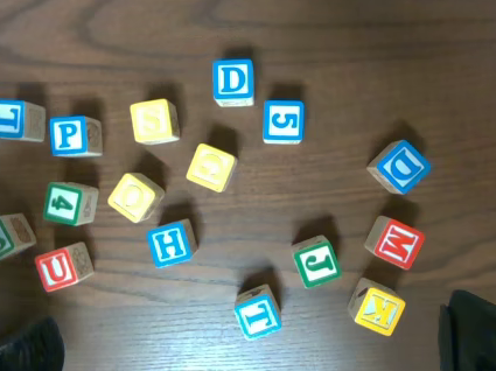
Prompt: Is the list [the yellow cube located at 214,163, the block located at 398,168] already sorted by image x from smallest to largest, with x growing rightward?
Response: yes

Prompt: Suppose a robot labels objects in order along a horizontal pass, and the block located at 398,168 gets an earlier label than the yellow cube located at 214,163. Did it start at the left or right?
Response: right

